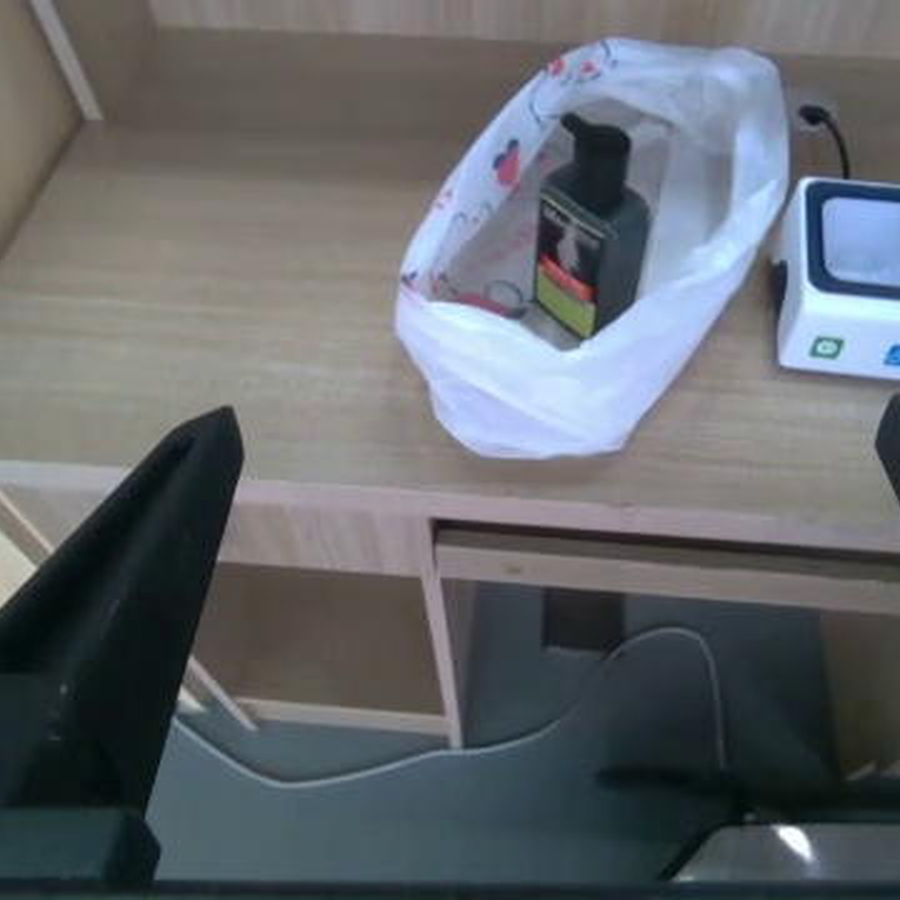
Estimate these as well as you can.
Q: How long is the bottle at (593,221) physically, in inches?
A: Probably 4.9 in.
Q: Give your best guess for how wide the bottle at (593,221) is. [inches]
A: About 2.4 in, judging by the image.
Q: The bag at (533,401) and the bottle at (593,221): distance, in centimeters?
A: Roughly 10.7 cm in a straight line.
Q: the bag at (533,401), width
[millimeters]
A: Somewhere near 165 mm.
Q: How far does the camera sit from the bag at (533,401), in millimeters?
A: That's 413 mm.
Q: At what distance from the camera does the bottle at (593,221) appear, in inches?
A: Depth: 17.3 in.
